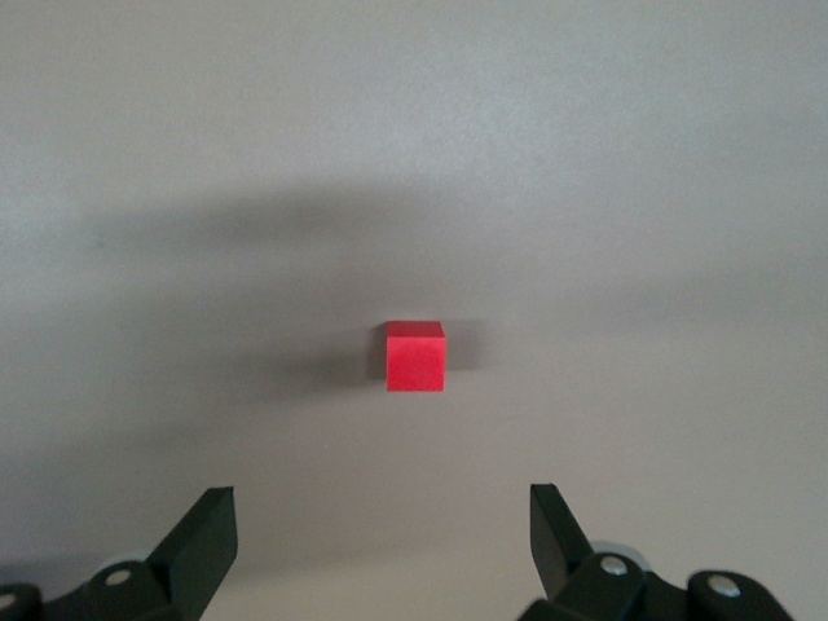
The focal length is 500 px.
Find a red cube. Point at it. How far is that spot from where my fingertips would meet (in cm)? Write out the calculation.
Where the fingertips would meet: at (383, 494), depth ≈ 16.4 cm
Red cube: at (415, 343), depth ≈ 29.8 cm
Forward = object depth - fingertip depth = 29.8 - 16.4 = 13.4 cm
Right of the fingertips ≈ 1.0 cm
Down from the fingertips ≈ -4.1 cm
Distance = √(forward² + right² + down²) = √(13.4² + 1.0² + (-4.1)²) = 14.0 cm
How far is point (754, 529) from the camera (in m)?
0.39
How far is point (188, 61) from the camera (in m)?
0.28
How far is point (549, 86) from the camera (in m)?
0.29
